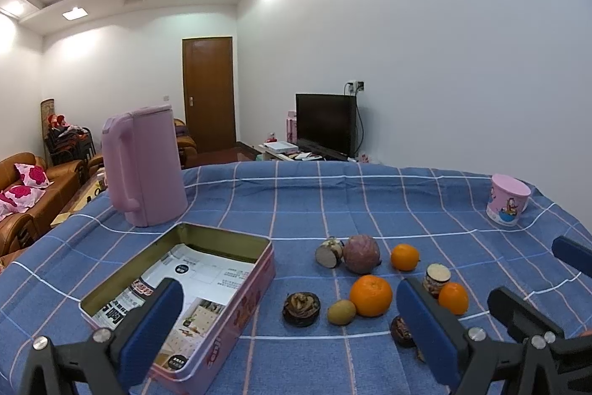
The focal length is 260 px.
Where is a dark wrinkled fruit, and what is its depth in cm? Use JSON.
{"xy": [301, 309], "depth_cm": 23.9}
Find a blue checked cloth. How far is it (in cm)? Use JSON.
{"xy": [327, 394], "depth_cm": 16.7}
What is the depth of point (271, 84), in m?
2.97
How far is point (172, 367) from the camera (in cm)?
18.4
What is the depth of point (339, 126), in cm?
178.1
